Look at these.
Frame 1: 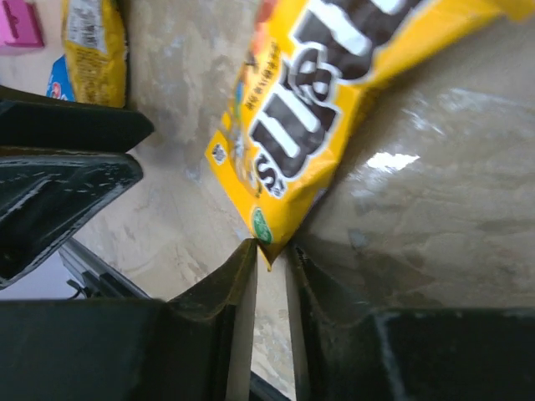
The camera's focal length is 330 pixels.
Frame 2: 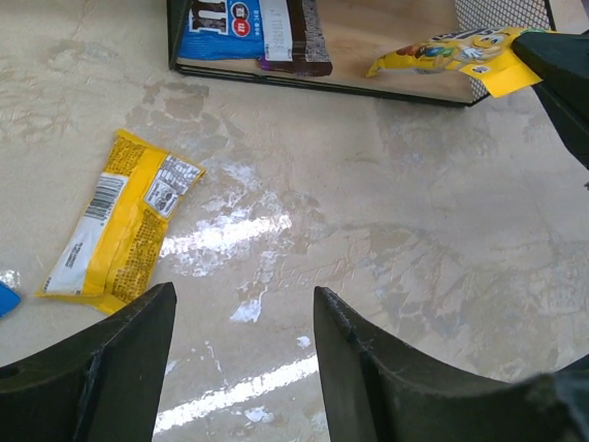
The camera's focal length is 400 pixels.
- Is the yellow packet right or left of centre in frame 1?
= left
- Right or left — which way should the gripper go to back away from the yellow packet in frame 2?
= right
